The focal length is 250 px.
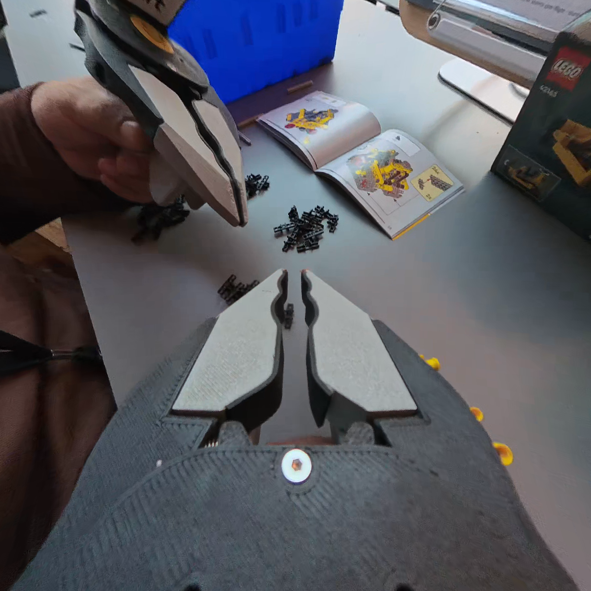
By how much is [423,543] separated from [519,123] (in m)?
0.296

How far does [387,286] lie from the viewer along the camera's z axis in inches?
8.31

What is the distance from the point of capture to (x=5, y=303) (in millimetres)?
208

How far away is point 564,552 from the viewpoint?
0.450 ft

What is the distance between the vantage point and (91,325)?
25.4cm

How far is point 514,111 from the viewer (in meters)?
0.290

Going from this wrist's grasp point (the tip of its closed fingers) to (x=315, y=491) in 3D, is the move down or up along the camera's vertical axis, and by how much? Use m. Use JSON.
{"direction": "down", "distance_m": 0.051}

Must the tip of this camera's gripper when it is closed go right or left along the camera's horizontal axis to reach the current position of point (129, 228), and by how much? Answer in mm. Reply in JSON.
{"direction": "left", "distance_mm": 170}

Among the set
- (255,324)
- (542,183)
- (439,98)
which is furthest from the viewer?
(439,98)

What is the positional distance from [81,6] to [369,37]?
424 mm

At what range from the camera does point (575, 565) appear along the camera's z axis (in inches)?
5.31

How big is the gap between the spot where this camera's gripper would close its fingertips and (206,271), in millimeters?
110

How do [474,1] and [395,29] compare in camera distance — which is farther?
[395,29]

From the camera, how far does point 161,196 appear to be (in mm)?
170

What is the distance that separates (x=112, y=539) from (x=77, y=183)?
0.307 metres

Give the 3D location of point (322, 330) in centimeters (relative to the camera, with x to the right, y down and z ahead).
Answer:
(1.0, 1.3, 9.1)

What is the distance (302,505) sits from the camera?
0.045 m

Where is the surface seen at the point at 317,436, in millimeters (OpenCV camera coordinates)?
(15, 95, 167)

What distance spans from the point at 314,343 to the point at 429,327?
147 millimetres

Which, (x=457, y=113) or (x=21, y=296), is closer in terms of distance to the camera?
(x=21, y=296)

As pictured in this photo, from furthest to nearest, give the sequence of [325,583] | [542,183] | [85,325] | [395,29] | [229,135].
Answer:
1. [395,29]
2. [85,325]
3. [542,183]
4. [229,135]
5. [325,583]

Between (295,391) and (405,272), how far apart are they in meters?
0.135

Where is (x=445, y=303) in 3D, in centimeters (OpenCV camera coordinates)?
(12.2, 0.7, 20.1)

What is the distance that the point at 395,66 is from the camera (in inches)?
13.93

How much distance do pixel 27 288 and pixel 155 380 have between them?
0.880ft

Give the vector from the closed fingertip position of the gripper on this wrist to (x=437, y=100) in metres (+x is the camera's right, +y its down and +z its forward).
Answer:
(0.180, -0.233, 0.162)

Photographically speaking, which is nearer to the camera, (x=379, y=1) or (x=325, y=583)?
(x=325, y=583)
